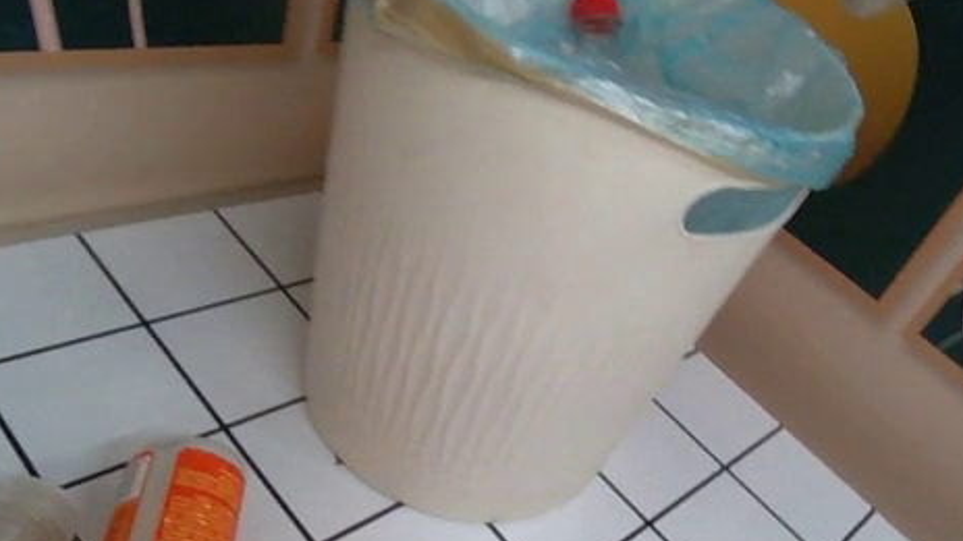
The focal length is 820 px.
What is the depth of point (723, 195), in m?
0.348
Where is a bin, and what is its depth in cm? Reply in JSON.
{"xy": [519, 247], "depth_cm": 36.3}
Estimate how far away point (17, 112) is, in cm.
52.5
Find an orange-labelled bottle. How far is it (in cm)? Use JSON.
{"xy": [167, 527], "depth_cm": 37.6}
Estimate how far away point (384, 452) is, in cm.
48.6
